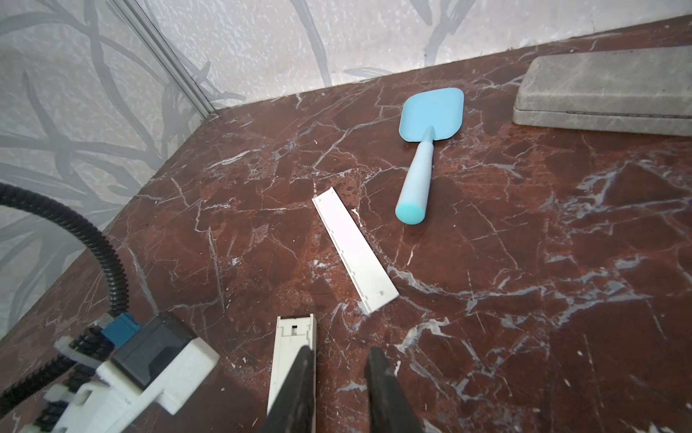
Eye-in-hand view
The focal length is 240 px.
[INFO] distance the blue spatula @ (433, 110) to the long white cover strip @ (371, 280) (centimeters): 21.3
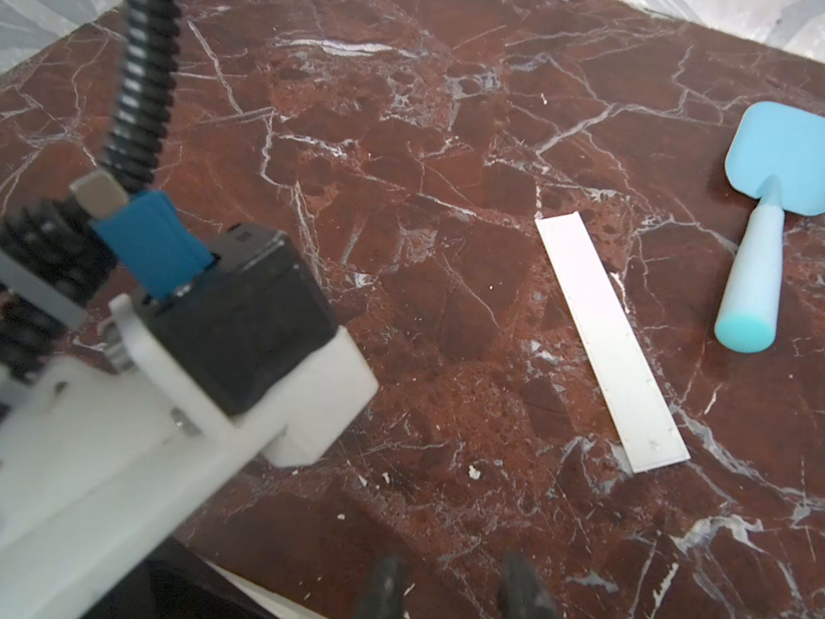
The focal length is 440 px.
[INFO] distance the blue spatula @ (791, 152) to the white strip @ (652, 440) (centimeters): 21.8
